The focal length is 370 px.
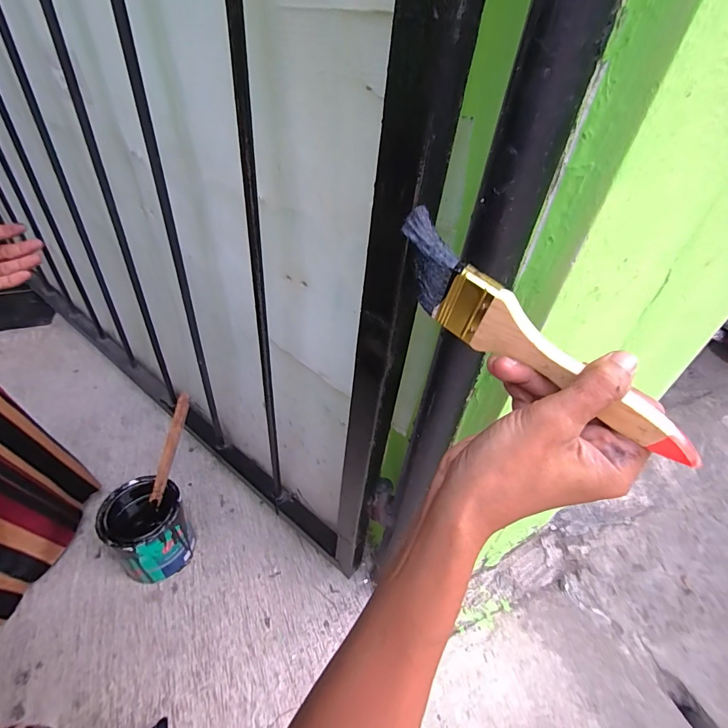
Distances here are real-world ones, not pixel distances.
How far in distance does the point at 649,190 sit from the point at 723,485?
2.846 ft

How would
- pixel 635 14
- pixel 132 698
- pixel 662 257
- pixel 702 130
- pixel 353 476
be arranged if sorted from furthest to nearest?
pixel 132 698 → pixel 353 476 → pixel 662 257 → pixel 702 130 → pixel 635 14

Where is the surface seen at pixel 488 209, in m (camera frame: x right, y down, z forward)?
(0.075, -0.093, 0.222)

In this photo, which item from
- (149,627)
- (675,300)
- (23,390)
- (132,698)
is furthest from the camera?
(23,390)

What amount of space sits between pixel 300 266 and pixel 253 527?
1.610ft

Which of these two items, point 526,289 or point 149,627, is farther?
point 149,627

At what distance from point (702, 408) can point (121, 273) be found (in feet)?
4.195

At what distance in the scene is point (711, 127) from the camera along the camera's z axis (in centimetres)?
19.0

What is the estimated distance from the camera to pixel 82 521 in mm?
634

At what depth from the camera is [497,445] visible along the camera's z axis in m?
0.187

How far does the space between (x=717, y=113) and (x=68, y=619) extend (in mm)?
849

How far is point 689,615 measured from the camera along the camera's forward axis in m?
0.610

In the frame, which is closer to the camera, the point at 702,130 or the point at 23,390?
the point at 702,130

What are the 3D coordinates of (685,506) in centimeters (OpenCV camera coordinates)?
(62.2, 27.4, 72.4)

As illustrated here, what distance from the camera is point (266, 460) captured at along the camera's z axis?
0.659 m

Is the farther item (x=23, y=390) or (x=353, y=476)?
(x=23, y=390)

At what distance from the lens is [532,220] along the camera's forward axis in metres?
0.222

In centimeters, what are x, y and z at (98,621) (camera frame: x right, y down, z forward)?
(-37.9, 36.7, 53.8)

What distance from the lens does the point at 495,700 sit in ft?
1.689

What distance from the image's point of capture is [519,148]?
196mm

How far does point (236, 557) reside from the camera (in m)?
0.616

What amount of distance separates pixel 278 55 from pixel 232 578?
66.4 cm

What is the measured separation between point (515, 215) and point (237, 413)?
0.562 m
